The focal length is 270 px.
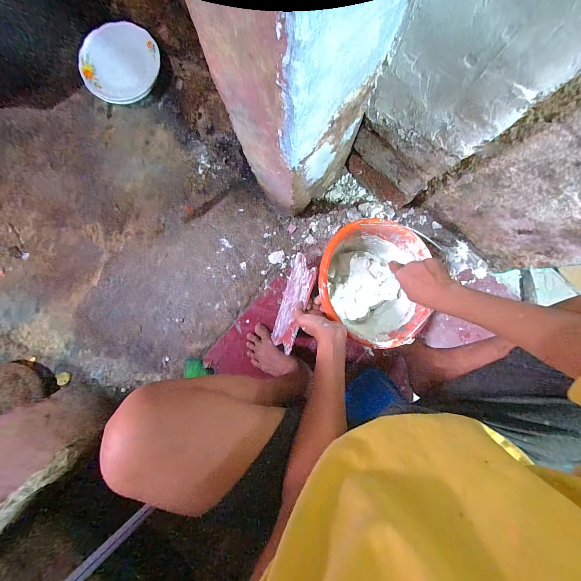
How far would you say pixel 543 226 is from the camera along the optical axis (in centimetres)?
46.3

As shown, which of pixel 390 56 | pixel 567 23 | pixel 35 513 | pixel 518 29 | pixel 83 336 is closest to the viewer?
pixel 567 23

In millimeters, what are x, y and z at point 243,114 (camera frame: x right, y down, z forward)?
(-61, -228, 350)

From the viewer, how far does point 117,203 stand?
2.429ft

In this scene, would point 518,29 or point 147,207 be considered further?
point 147,207

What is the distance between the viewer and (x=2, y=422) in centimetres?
46.9

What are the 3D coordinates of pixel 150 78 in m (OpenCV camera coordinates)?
(-0.385, -0.585, 0.743)

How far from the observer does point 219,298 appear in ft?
2.269

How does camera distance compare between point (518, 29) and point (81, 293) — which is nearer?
point (518, 29)

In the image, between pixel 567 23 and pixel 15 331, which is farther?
pixel 15 331

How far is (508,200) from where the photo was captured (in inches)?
18.56

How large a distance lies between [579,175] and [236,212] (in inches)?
24.89

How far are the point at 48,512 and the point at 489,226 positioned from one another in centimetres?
110.3

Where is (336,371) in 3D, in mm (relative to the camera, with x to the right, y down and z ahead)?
(74, 128, 428)

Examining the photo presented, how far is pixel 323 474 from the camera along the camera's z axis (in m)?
0.281

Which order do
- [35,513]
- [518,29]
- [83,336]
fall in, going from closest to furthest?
[518,29]
[35,513]
[83,336]

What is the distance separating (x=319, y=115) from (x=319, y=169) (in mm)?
189

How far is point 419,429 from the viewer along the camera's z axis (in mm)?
319

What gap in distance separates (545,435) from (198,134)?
3.079ft

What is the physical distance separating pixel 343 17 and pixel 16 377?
3.137 ft

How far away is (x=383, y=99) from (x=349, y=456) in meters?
0.503

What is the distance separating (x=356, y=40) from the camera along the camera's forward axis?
0.242 metres

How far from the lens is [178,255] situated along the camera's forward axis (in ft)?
2.333
